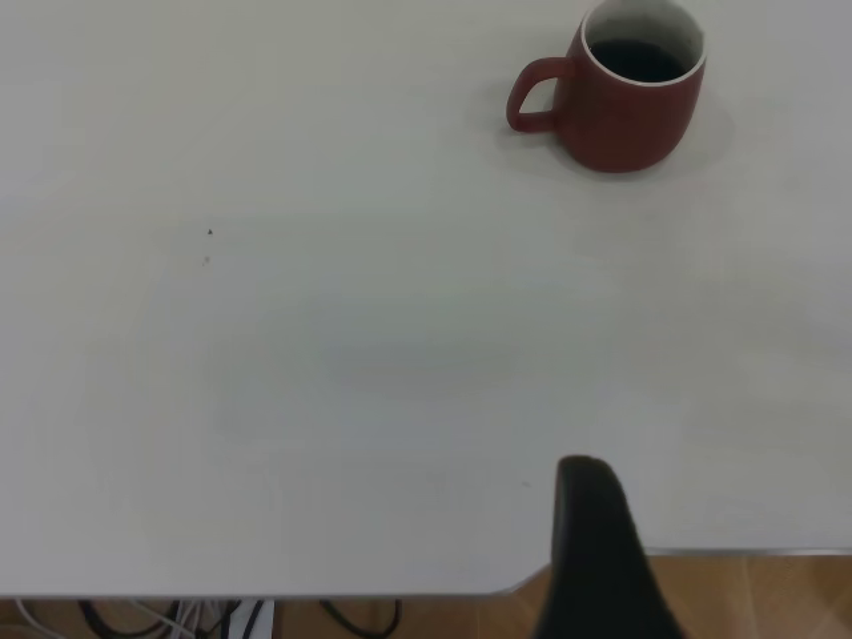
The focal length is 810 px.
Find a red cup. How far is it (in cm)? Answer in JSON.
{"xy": [625, 93], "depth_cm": 50.1}
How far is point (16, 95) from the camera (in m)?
0.61
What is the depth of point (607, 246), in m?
0.55
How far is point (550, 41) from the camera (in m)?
0.63
